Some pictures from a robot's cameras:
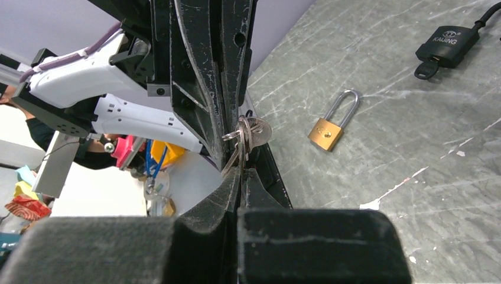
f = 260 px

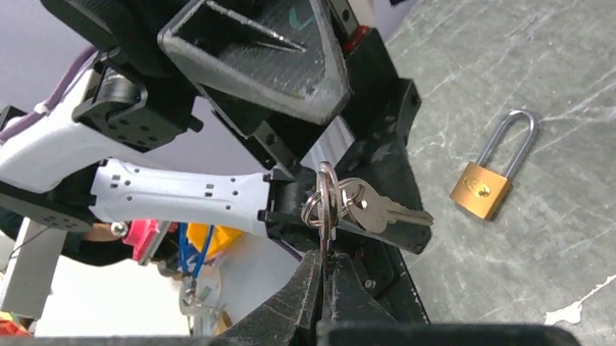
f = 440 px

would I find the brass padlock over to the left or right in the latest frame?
right
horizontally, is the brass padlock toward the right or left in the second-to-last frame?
right
